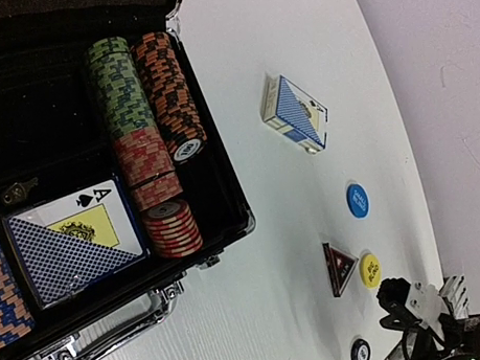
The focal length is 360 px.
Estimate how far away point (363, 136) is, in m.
0.567
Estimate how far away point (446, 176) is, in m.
0.714
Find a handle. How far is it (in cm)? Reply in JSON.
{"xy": [73, 359], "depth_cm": 21.1}
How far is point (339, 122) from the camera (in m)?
0.525
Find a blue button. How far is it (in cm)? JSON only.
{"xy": [357, 197], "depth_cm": 51.1}
